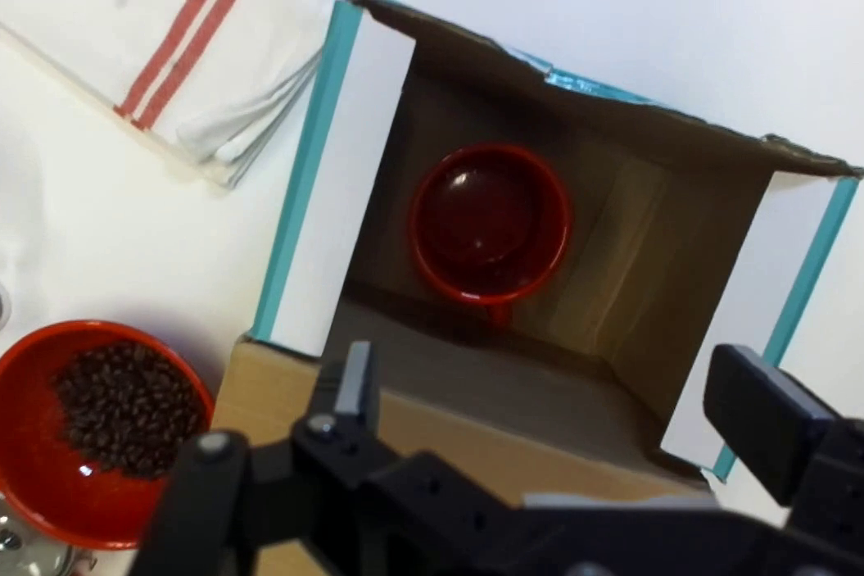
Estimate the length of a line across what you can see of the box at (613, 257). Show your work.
Physical size ≈ 23.7 cm
Endpoints: (297, 162), (801, 314)
Size in the image = √((801 - 297)² + (314 - 162)²) = 526 px
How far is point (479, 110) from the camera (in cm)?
41.1
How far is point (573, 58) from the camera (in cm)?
40.7
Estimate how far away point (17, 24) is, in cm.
40.0
